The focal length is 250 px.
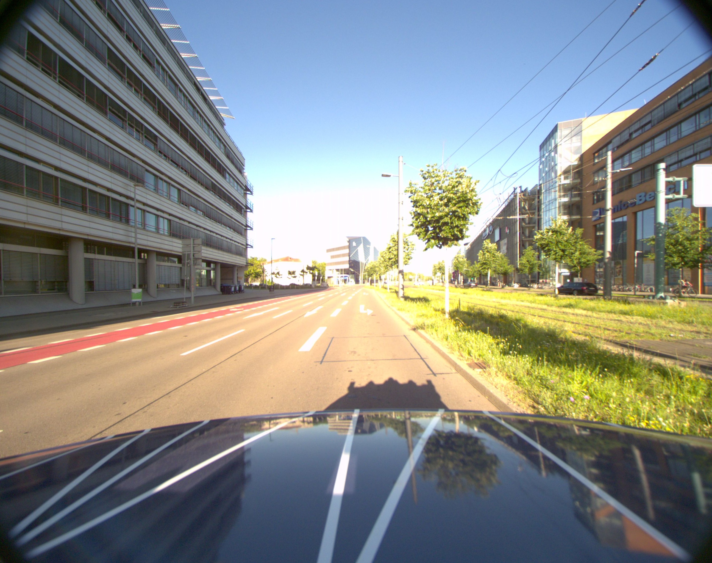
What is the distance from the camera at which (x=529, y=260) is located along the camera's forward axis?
41.8 m

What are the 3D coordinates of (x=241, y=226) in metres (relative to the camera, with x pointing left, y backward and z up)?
(18.26, -39.32, 9.15)

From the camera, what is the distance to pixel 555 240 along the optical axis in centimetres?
1942

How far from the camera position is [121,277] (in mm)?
18370

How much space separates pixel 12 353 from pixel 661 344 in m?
17.8

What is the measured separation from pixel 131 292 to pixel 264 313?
42.4ft

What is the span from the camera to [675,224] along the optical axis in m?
21.3

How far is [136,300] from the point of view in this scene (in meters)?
17.8

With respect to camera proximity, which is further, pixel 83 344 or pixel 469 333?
pixel 83 344

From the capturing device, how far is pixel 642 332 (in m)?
8.32

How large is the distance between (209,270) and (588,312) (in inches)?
1418

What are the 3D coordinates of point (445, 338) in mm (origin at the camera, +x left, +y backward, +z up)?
(-2270, -6465, -1403)

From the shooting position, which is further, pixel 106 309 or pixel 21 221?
pixel 106 309

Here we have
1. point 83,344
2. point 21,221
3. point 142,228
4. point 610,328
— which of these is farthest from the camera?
point 142,228

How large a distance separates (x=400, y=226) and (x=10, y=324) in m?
19.6

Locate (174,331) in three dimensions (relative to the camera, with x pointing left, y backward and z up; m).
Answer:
(7.09, -9.67, -1.82)

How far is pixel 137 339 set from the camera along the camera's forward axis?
8.36 m

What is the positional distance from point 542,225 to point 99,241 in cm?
6551

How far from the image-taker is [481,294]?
26085mm

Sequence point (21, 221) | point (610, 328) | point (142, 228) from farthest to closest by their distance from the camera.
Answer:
point (142, 228)
point (21, 221)
point (610, 328)

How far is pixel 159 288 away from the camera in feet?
73.2

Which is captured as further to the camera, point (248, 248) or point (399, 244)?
point (248, 248)

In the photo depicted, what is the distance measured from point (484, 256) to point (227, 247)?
33.8m
